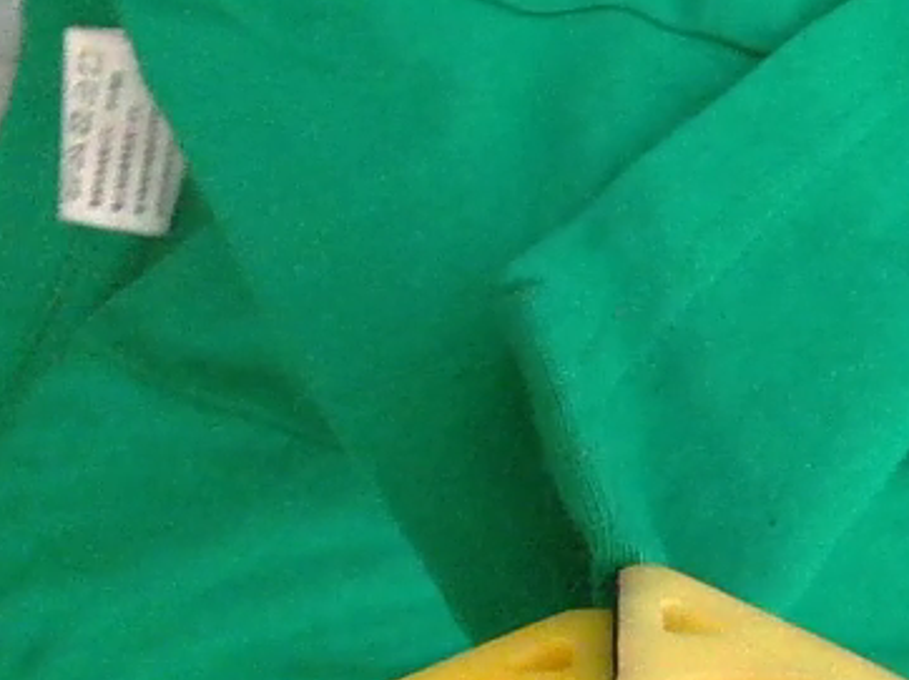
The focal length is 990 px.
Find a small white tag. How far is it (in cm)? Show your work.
Pixel: (121, 154)
Opposite edges: (120, 228), (126, 35)
Size in the image = sqrt((126 - 120)^2 + (228 - 35)^2) = 193 px
Actual size: about 3.2 cm
Distance = focal length * actual size / size in the image = 990 * 3.2 / 193 = 16.4 cm
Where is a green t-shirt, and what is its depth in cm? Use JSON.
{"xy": [729, 179], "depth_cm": 20.0}
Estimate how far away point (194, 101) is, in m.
0.16
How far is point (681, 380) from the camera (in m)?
0.19
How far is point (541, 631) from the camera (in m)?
0.08
